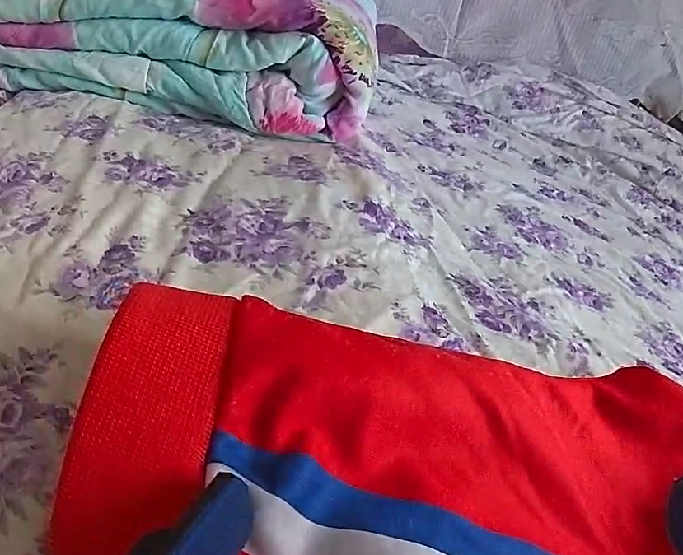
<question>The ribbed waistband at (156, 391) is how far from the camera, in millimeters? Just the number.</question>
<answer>125</answer>
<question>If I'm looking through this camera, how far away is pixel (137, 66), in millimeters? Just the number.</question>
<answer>368</answer>
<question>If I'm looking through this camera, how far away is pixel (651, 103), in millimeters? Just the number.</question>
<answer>769</answer>
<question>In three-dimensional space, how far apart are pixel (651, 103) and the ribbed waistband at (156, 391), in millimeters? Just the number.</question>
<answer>951</answer>
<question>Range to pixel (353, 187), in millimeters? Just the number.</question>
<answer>340</answer>
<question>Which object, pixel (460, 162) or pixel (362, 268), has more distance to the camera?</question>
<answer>pixel (460, 162)</answer>
